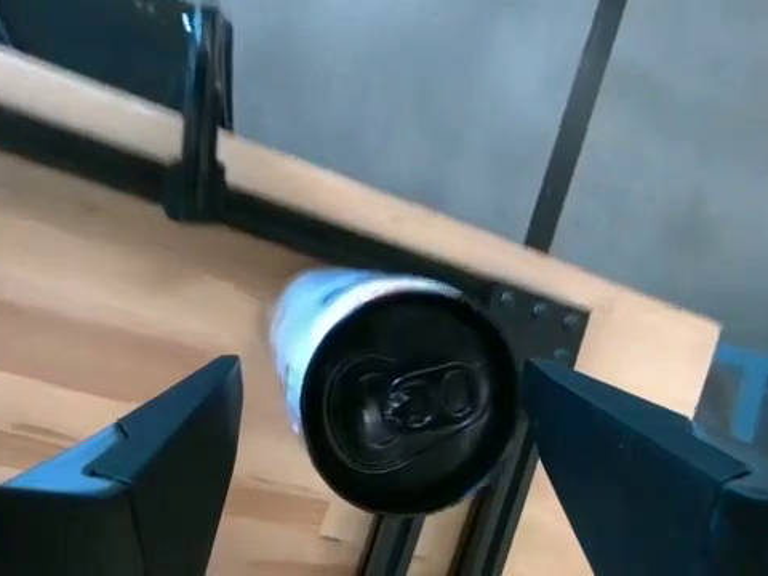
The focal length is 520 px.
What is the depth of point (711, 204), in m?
1.335
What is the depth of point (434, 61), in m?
1.162
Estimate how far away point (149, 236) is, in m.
0.255
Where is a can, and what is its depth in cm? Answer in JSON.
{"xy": [394, 360], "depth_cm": 11.7}
